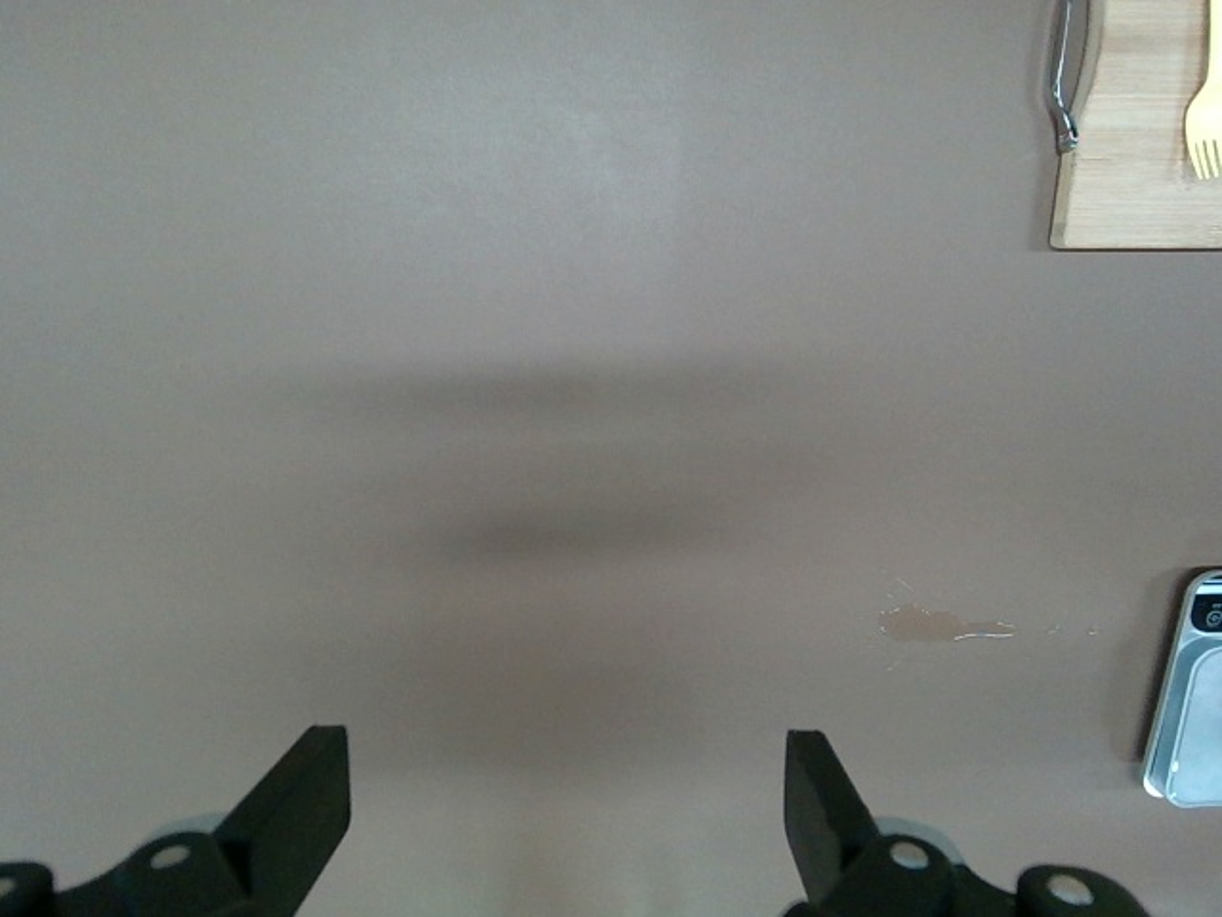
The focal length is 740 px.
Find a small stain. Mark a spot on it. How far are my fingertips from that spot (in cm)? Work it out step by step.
Where the fingertips would meet: pixel (570, 746), depth ≈ 16.4 cm
Small stain: pixel (909, 621), depth ≈ 56.7 cm
Forward = object depth - fingertip depth = 56.7 - 16.4 = 40.3 cm
Right of the fingertips ≈ 23.6 cm
Down from the fingertips ≈ 5.7 cm
Straight-line distance = √(forward² + right² + down²) = √(40.3² + 23.6² + 5.7²) = 47.0 cm
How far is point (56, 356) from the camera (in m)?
0.47
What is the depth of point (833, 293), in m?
0.49
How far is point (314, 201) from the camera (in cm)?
45.5
